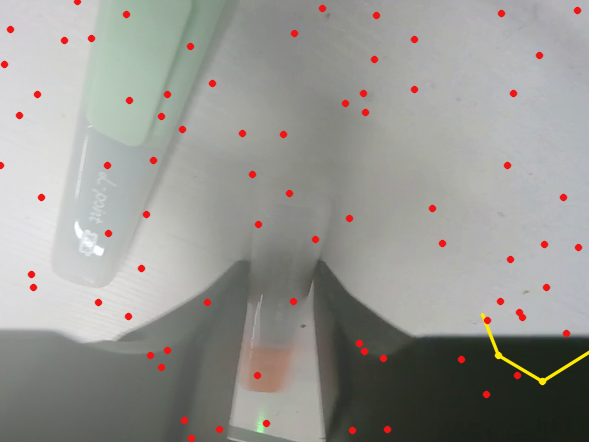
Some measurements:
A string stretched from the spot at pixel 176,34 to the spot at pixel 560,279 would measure 17 cm.
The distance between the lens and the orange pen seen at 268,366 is 16 cm.
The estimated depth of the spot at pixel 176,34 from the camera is 8 cm.
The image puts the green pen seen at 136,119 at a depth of 9 cm.
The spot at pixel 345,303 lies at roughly 10 cm from the camera.
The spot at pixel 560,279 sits 15 cm from the camera.
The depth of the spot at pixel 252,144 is 11 cm.
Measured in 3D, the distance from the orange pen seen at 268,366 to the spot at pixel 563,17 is 16 cm.
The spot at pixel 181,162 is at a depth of 12 cm.
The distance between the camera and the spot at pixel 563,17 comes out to 9 cm.
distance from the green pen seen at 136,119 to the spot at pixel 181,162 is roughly 3 cm
